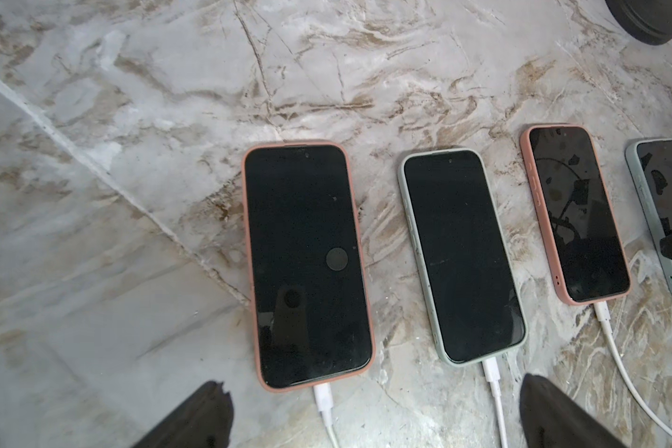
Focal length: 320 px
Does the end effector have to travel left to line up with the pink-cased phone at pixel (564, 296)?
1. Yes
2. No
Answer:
2
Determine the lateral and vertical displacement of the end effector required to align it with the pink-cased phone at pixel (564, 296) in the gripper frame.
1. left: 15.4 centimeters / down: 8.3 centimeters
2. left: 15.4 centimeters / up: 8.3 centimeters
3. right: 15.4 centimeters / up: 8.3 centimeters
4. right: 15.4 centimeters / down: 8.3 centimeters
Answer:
4
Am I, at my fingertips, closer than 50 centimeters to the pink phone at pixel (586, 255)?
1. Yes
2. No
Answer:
1
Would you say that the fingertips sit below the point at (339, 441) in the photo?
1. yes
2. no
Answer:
2
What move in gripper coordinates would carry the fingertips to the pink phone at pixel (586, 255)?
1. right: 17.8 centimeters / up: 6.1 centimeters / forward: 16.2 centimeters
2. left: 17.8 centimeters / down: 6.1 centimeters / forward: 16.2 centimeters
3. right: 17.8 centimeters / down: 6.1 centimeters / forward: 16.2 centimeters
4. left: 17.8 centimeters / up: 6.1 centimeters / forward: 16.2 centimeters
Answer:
3
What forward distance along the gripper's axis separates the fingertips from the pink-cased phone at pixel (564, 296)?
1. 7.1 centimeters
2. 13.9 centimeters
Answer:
2
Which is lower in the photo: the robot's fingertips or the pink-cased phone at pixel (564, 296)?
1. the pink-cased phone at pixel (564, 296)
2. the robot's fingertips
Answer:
2
